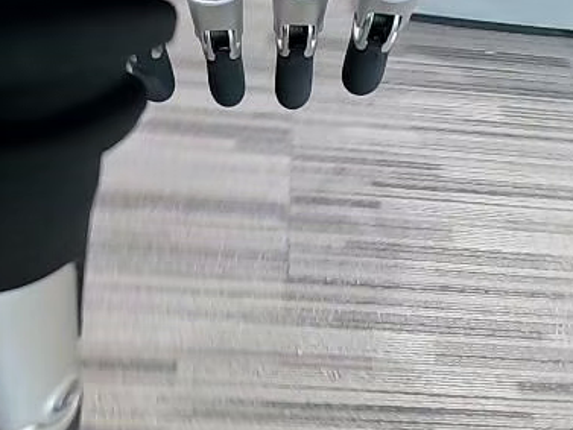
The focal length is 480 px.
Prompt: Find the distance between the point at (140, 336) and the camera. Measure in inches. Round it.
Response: 21 in or so.

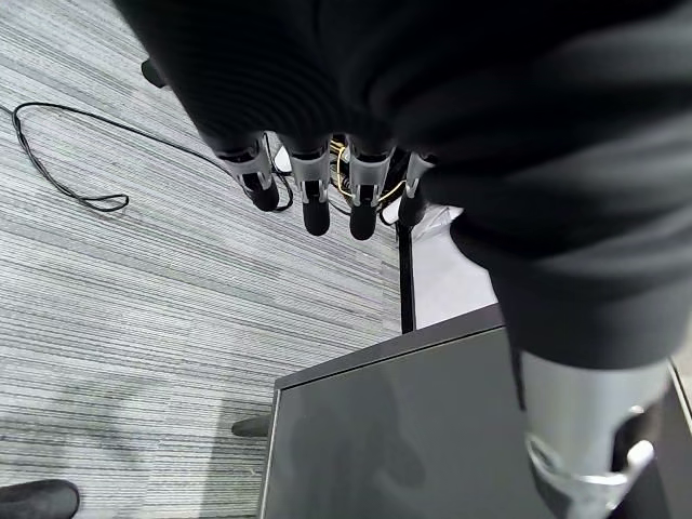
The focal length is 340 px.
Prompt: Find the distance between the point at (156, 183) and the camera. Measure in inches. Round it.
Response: 26 in or so.

